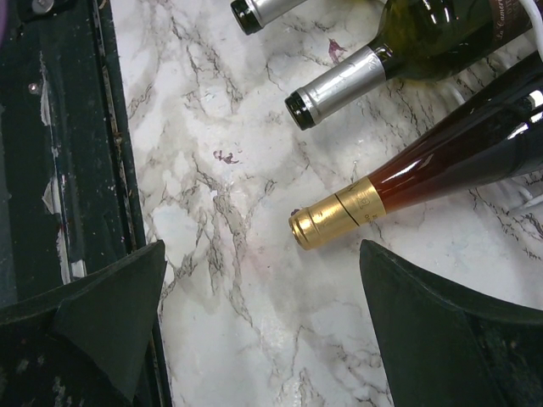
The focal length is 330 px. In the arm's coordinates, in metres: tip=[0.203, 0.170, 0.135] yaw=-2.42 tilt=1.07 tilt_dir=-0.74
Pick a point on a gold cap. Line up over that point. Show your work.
Gold cap: pixel (357, 203)
Going straight down, the gripper lands at: (298, 258)
Error right in the picture ≈ 0.047 m
Error up in the picture ≈ 0.033 m
Picture right, in the arm's axes = (cos(yaw), sin(yaw)) = (cos(-2.42), sin(-2.42)) = (-0.751, -0.661)
Picture up, in the arm's axes = (-sin(yaw), cos(yaw)) = (0.661, -0.751)
Move = error right × picture right + error up × picture up = 0.047 × (-0.751, -0.661) + 0.033 × (0.661, -0.751) = (-0.013, -0.056) m
New position = tip + move = (0.203, 0.170) + (-0.013, -0.056) = (0.190, 0.114) m
Length of the move = √((-0.013)² + (-0.056)²) = 0.057 m
Lined up already (within 0.02 m)? 0.057 ≥ 0.02, so no
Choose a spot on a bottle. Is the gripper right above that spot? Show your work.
Bottle: pixel (489, 142)
Going straight down, the gripper lands at: (298, 258)
Error right in the picture ≈ 0.125 m
Error up in the picture ≈ 0.065 m
Picture right, in the arm's axes = (cos(yaw), sin(yaw)) = (cos(-2.42), sin(-2.42)) = (-0.751, -0.661)
Picture up, in the arm's axes = (-sin(yaw), cos(yaw)) = (0.661, -0.751)
Move = error right × picture right + error up × picture up = 0.125 × (-0.751, -0.661) + 0.065 × (0.661, -0.751) = (-0.051, -0.131) m
New position = tip + move = (0.203, 0.170) + (-0.051, -0.131) = (0.152, 0.039) m
Length of the move = √((-0.051)² + (-0.131)²) = 0.141 m
Lined up (within 0.02 m)? 0.141 ≥ 0.02, so no
